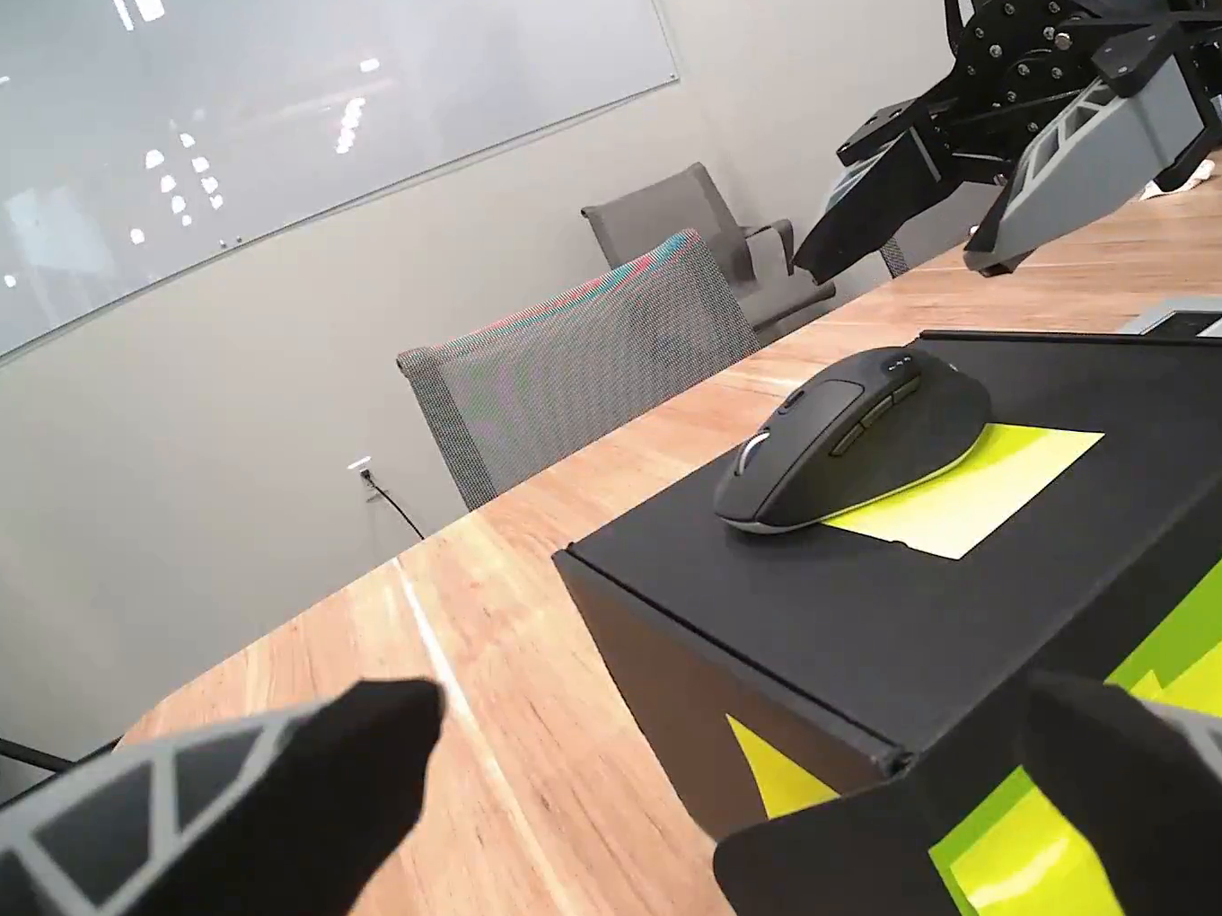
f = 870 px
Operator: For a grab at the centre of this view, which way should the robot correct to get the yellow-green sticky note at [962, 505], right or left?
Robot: right
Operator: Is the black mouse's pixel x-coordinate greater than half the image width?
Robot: yes
